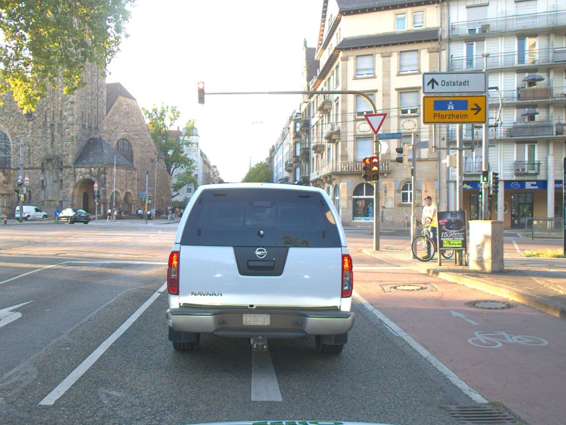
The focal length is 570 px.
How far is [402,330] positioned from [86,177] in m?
73.6

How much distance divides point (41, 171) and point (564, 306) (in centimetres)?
7921

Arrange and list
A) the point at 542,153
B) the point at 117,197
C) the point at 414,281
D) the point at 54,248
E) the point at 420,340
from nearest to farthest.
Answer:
1. the point at 420,340
2. the point at 414,281
3. the point at 54,248
4. the point at 542,153
5. the point at 117,197

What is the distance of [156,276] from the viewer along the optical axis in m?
12.1

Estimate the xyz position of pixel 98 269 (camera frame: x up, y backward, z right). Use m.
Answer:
(-1.29, -13.48, -4.38)

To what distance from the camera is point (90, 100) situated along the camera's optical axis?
79211 millimetres

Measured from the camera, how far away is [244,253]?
5.26m

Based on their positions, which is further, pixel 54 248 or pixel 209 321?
pixel 54 248

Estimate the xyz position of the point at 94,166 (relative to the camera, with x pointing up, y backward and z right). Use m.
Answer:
(5.77, -74.56, -24.78)

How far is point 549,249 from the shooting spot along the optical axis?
19183mm

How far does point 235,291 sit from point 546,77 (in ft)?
159

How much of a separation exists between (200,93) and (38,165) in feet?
209

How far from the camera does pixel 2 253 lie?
19.8 m

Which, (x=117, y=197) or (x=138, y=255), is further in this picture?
(x=117, y=197)

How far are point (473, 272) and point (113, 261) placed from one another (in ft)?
30.4

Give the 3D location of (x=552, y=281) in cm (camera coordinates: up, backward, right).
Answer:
(-115, -1023, 476)

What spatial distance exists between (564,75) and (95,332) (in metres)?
49.0

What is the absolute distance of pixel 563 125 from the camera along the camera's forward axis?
1848 inches

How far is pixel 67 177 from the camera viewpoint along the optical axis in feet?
250

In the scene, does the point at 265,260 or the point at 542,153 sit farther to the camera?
the point at 542,153

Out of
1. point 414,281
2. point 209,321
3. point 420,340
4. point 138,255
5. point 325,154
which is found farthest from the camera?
point 325,154

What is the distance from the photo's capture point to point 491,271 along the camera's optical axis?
1193 centimetres

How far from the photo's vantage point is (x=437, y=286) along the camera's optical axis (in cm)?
1084
